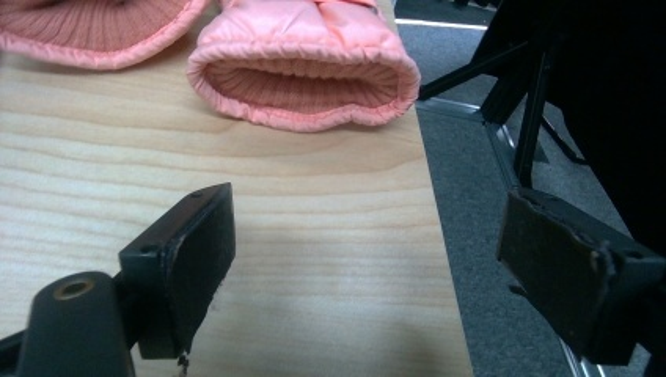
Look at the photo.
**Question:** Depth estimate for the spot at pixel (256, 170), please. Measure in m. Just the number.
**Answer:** 0.147

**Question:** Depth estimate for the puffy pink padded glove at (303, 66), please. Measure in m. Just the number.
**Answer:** 0.142

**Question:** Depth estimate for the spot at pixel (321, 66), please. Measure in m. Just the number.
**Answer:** 0.142

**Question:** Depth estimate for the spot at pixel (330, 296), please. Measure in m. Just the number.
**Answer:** 0.119

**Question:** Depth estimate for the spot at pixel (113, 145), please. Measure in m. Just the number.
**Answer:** 0.141

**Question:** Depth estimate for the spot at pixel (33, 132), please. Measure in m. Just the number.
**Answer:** 0.138

